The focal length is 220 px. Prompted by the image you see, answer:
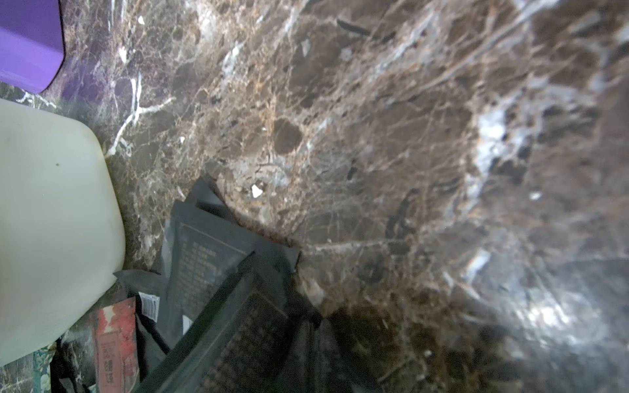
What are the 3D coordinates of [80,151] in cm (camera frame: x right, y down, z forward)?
(-17.3, -3.5, 16.6)

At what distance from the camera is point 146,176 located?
161mm

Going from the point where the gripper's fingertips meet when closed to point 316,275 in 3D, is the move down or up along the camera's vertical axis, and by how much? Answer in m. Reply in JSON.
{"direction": "up", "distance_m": 0.020}

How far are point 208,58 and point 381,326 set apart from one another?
0.514 ft

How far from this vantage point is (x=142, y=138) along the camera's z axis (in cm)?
16.2

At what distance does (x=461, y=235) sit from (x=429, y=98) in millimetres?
45

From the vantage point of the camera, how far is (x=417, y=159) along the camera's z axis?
7.9 centimetres

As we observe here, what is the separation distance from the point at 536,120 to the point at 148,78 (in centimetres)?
21.2

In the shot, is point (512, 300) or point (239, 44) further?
point (239, 44)

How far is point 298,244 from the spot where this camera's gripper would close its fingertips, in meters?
0.033

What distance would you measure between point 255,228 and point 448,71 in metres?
0.101

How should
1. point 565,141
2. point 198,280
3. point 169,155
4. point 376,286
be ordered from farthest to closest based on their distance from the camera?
point 169,155, point 198,280, point 376,286, point 565,141

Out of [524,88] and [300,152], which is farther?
[300,152]

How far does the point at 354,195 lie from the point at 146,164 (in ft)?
0.511

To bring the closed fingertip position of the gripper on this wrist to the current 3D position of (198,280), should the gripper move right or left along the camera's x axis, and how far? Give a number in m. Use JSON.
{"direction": "left", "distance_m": 0.059}

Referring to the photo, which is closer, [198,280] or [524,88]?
[524,88]

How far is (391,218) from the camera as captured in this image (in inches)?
3.31

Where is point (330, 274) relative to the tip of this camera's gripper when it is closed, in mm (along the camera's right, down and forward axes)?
(8, -21, 1)

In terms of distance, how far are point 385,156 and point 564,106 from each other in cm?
4.9

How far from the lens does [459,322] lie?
0.075 metres

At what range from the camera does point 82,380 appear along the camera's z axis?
22.5 centimetres

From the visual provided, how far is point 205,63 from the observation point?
0.130 m

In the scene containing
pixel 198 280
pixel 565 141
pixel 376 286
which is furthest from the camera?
pixel 198 280

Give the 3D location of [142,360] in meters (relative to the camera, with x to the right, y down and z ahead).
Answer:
(-0.116, 0.102, 0.151)

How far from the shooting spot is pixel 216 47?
0.125 meters

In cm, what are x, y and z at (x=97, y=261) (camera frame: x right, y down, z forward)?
(-14.7, 3.8, 15.2)

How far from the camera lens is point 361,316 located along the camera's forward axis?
0.295 ft
